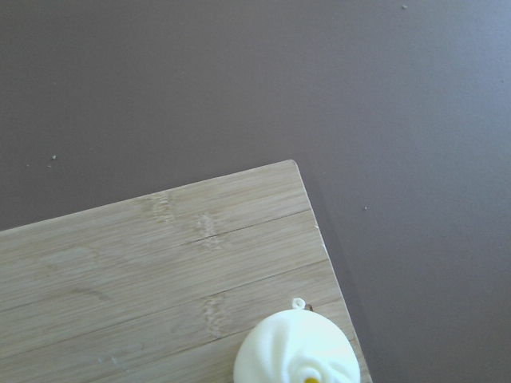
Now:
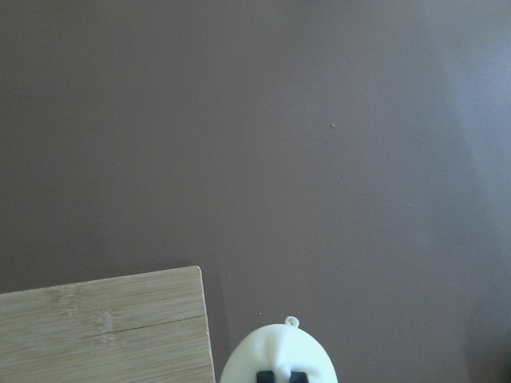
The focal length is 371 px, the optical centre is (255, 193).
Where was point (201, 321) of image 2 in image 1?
[308, 215]
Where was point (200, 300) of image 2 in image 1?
[301, 194]
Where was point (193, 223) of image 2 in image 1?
[275, 121]
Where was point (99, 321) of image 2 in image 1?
[199, 225]
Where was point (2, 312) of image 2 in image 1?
[94, 226]
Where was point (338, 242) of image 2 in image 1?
[434, 125]
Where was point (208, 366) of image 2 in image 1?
[325, 261]
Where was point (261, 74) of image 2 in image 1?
out of view
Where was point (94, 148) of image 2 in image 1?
[155, 56]
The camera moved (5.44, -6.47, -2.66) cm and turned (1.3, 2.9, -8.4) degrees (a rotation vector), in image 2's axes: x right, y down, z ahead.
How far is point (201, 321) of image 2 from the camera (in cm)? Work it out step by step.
In image 1: (308, 215)
Lens distortion: small
Corrected for the turn = (308, 215) rotated by (-1.3, -2.9, 8.4) degrees = (285, 229)
Parallax in y = 229 − 321 = -92 px
Pixels from centre = 229 − 193 = 36 px
Depth = (focal length × move down − pixels from centre × move ahead) ÷ parallax = (371 × (-6.47) − 36 × (-2.66)) ÷ (-92) = (-2400.37 − (-95.76)) ÷ (-92) = -2304.61 ÷ (-92) = 25.1 cm
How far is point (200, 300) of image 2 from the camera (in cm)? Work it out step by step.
In image 1: (301, 194)
Lens distortion: small
Corrected for the turn = (301, 194) rotated by (-1.3, -2.9, 8.4) degrees = (281, 208)
Parallax in y = 208 − 300 = -92 px
Pixels from centre = 208 − 193 = 15 px
Depth = (focal length × move down − pixels from centre × move ahead) ÷ parallax = (371 × (-6.47) − 15 × (-2.66)) ÷ (-92) = (-2400.37 − (-39.9)) ÷ (-92) = -2360.47 ÷ (-92) = 25.7 cm
